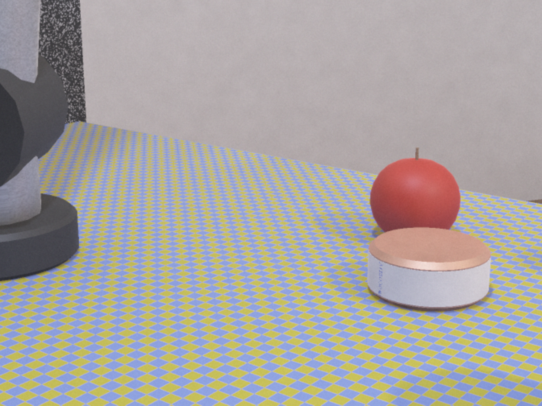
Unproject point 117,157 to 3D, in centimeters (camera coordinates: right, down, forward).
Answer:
(-17.4, -5.2, 105.8)

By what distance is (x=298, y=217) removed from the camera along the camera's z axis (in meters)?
0.833

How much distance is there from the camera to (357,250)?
0.747 m

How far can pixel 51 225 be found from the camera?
0.696m

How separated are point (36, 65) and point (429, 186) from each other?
0.315 meters

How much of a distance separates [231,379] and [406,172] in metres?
0.275

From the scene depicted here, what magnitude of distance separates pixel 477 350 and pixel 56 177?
54.7 centimetres

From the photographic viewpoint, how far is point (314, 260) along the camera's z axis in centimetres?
72.3

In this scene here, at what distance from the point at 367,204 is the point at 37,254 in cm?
32.6

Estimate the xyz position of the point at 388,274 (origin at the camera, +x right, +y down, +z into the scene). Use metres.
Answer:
(0.079, 0.048, 0.628)

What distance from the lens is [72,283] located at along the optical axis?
674 millimetres

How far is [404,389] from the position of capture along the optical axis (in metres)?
0.517

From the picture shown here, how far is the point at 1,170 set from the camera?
0.659 m

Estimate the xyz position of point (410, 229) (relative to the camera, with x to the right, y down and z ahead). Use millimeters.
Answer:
(103, 19, 685)

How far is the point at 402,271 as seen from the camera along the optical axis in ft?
2.035

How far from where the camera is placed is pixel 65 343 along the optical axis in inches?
22.67

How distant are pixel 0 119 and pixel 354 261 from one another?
0.926 ft

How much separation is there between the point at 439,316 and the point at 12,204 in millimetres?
323
